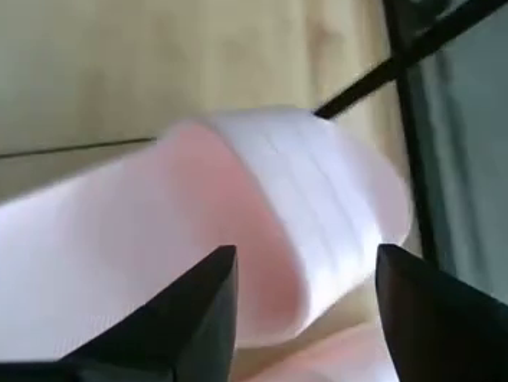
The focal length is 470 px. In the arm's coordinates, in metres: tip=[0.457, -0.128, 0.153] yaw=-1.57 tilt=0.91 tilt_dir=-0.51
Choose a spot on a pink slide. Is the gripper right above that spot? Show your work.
Pink slide: at (9, 284)
Going straight down, the gripper lands at: (121, 326)
Gap right in the image ~ -0.057 m
Gap up in the image ~ 0.002 m
Image right, in the arm's axes = (cos(yaw), sin(yaw)) = (cos(-1.57), sin(-1.57)) = (0.001, -1.000)
Image up, in the arm's axes = (-sin(yaw), cos(yaw)) = (1.000, 0.001)
Move = gap right * image right + gap up * image up = -0.057 * (0.001, -1.000) + 0.002 * (1.000, 0.001) = (0.002, 0.057) m
Target = tip + move = (0.457, -0.128) + (0.002, 0.057) = (0.459, -0.071) m
Length of the move = sqrt(0.002**2 + 0.057**2) = 0.057 m
Lined up (within 0.02 m)? 0.057 >= 0.02, so no
